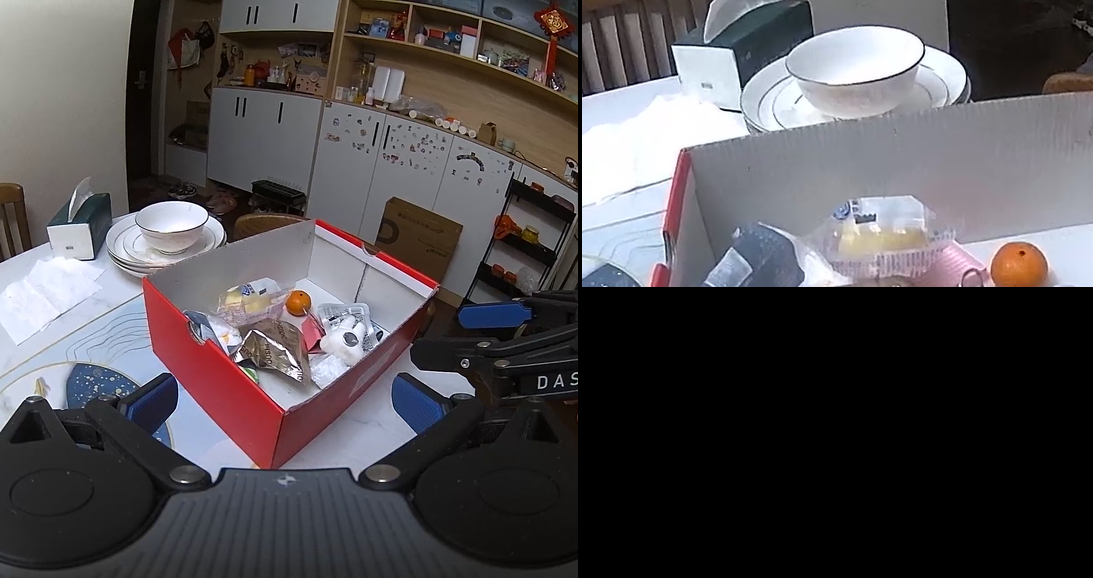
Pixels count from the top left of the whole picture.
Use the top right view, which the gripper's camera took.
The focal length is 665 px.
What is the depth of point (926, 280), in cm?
42.6
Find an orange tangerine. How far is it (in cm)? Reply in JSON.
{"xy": [1018, 270], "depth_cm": 40.4}
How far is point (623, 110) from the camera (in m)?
0.72
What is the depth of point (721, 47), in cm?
63.8
